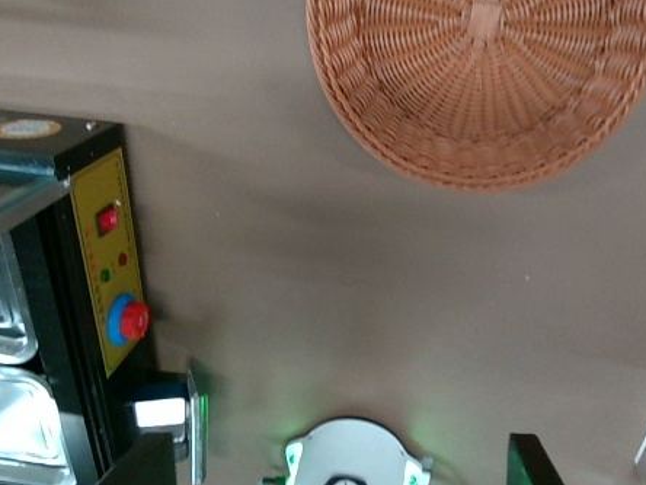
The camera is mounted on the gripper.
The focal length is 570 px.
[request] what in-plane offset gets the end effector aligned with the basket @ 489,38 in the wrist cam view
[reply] right: 10.4 cm, up: 19.1 cm
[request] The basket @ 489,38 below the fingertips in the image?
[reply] no
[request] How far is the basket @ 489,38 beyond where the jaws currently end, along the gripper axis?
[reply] approximately 37.1 cm
